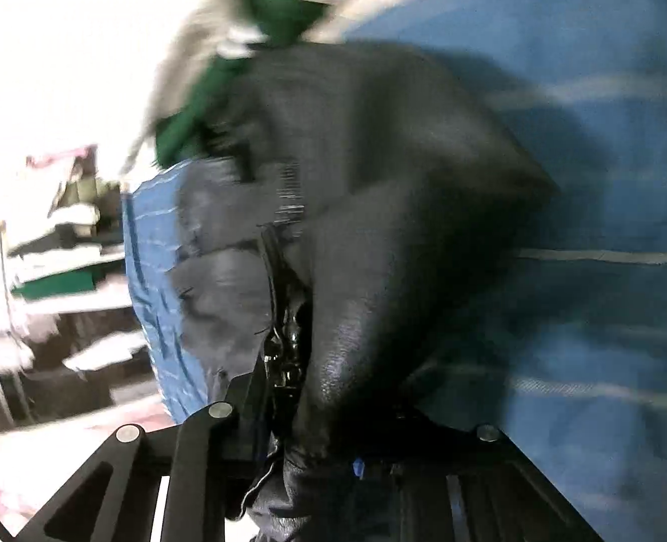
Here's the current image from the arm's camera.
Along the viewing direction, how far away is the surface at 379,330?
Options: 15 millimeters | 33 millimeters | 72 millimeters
72 millimeters
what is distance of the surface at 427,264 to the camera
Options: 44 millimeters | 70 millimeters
70 millimeters
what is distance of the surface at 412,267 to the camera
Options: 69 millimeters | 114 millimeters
69 millimeters
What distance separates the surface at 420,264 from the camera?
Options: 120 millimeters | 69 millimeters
69 millimeters
